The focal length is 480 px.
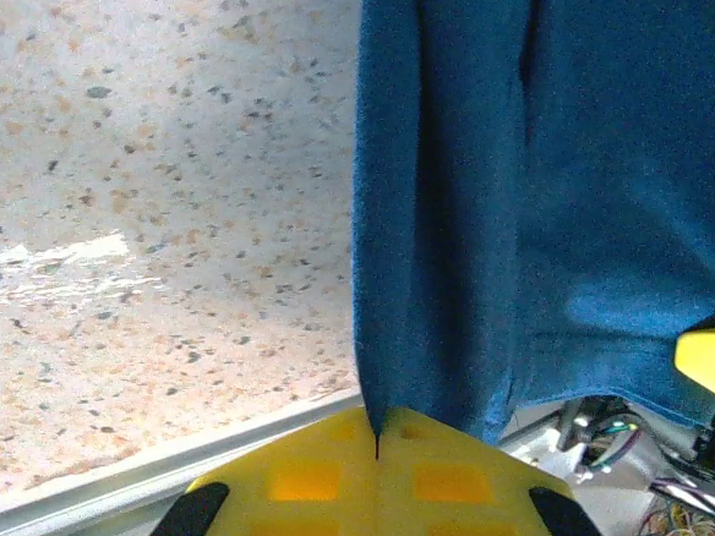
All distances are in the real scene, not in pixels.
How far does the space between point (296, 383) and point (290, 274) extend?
47mm

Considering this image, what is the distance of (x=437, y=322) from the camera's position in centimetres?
15.4

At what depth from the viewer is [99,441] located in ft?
0.473

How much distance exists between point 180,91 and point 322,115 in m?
0.041

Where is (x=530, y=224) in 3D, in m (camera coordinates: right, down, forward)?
(0.067, -0.017, 0.183)

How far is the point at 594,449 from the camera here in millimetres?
435

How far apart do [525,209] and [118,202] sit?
13.8 cm

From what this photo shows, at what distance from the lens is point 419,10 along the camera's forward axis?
5.09 inches

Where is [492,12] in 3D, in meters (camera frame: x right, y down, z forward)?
(0.042, -0.078, 0.143)

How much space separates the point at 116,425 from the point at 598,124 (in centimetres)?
20.3

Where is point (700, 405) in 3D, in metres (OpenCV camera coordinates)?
(0.154, 0.062, 0.208)

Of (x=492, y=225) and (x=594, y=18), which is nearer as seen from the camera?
(x=492, y=225)

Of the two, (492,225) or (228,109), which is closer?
(228,109)

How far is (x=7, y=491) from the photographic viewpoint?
0.440 feet

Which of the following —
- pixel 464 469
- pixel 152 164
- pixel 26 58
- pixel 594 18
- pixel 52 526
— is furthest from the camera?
pixel 594 18

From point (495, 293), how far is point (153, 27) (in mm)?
121

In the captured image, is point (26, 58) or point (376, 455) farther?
point (26, 58)

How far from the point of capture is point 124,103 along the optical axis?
11.1cm

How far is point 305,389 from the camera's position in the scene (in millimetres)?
185

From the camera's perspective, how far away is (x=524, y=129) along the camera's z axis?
0.172m

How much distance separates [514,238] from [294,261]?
0.079m

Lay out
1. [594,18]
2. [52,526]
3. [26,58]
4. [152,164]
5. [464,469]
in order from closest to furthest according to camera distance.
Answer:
1. [464,469]
2. [26,58]
3. [152,164]
4. [52,526]
5. [594,18]

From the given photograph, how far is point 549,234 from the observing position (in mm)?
187
